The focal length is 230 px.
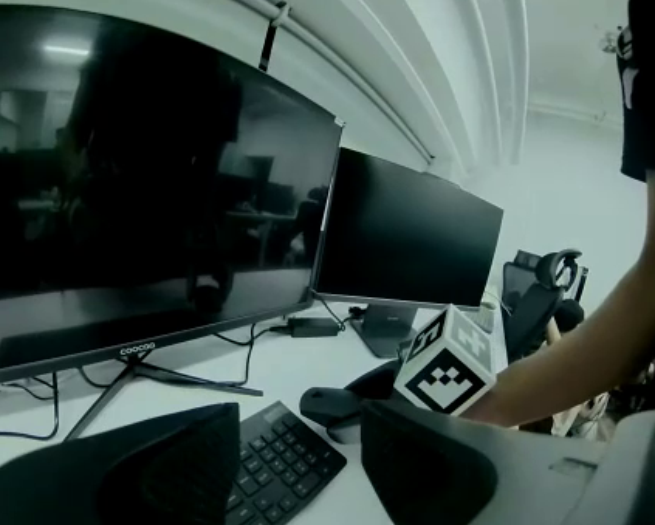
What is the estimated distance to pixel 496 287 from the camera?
2.025 meters

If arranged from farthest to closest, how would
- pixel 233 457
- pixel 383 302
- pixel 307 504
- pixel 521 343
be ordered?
pixel 521 343, pixel 383 302, pixel 307 504, pixel 233 457

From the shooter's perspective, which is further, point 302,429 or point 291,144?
point 291,144

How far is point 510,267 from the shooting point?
6.850ft

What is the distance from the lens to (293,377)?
1.300 ft

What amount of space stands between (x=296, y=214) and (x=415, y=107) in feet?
4.316

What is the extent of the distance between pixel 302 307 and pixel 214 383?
8.71 inches

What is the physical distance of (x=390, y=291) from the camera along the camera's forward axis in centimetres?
55.7

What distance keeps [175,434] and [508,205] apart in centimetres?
317.7

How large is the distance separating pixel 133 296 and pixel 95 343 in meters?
0.072

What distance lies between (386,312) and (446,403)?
1.576ft

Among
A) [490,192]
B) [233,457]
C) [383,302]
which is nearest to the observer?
[233,457]

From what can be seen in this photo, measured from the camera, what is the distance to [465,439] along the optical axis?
46mm

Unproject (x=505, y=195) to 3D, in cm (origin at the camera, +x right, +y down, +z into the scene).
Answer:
(202.7, -79.1, 234.2)

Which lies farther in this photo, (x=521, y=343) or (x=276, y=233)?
(x=521, y=343)

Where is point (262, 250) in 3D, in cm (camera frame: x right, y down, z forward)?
(-9.8, -2.0, 34.5)

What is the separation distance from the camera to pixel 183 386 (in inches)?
11.81

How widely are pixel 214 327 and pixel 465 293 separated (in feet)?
2.176

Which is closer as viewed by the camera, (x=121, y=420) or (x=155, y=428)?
(x=155, y=428)

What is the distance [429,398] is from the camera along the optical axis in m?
0.178

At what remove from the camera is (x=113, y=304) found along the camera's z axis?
192 millimetres

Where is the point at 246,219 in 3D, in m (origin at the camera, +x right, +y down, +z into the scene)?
(-0.109, -0.061, 0.307)

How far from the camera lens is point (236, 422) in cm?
8.7
